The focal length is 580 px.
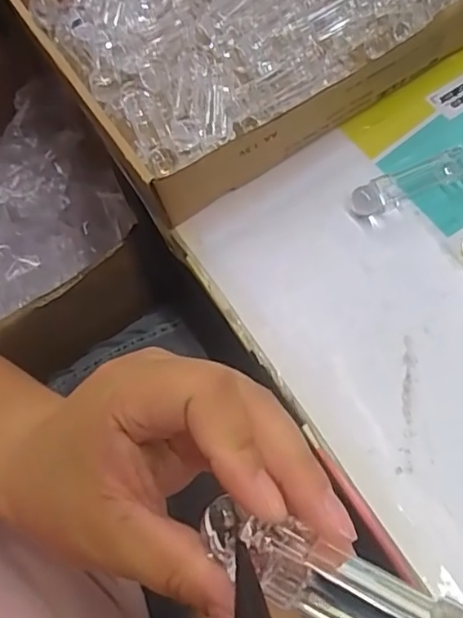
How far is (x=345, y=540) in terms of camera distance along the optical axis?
6.74 inches

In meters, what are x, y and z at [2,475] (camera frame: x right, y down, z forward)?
(-0.089, 0.064, 0.238)

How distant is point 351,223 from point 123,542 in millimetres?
265

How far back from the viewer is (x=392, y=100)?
42.4cm

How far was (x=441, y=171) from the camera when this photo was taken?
1.267 ft

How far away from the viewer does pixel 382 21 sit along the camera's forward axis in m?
0.421

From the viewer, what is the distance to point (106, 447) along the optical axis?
19.0cm

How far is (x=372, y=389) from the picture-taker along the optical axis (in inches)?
13.71

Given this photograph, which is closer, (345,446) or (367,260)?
(345,446)

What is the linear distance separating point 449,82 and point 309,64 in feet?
0.373

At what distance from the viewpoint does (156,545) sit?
185mm

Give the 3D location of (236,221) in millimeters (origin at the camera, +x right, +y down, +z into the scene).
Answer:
(4, -64, 410)

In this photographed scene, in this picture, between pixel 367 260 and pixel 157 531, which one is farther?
pixel 367 260

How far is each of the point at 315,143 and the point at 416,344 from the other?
0.545 ft

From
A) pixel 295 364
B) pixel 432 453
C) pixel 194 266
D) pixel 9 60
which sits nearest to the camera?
pixel 432 453

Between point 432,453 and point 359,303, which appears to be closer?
point 432,453

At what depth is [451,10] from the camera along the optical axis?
1.288ft

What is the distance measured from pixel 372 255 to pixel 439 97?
147mm

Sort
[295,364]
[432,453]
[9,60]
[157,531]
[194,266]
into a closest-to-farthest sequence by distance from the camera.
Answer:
1. [157,531]
2. [432,453]
3. [295,364]
4. [194,266]
5. [9,60]

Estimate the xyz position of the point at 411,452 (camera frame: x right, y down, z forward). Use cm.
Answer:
(10.1, 7.9, 32.9)

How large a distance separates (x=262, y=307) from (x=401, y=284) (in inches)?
3.60

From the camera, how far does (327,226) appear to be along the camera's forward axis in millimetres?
392

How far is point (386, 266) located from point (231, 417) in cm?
23.4
